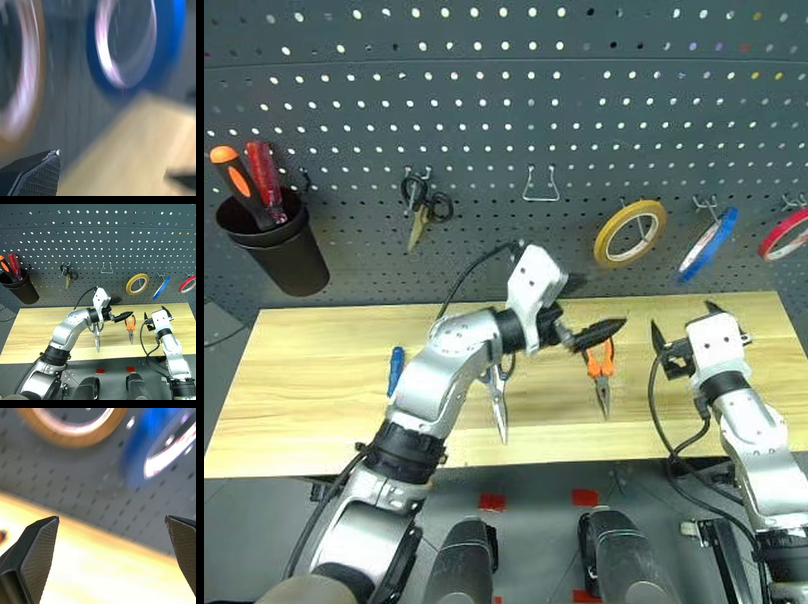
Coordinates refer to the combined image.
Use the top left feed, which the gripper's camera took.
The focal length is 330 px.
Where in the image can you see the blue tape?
(133,20)

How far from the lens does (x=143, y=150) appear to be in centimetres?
42.2

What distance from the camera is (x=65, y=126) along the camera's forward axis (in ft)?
1.119

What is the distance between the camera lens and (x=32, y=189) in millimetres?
80

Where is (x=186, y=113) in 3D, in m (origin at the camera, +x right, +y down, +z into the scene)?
(0.140, 0.025, 0.505)

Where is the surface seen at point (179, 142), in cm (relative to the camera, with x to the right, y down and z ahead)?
(11.5, 6.2, 44.4)

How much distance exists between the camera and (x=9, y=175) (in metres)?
0.080

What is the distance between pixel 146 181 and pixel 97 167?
0.203 ft

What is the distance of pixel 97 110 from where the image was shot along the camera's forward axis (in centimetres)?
40.2

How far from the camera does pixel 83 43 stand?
0.309m

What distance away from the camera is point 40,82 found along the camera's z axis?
0.800 ft

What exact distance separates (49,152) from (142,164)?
314 millimetres

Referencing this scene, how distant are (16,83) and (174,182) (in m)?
0.124

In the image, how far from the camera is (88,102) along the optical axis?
371 mm
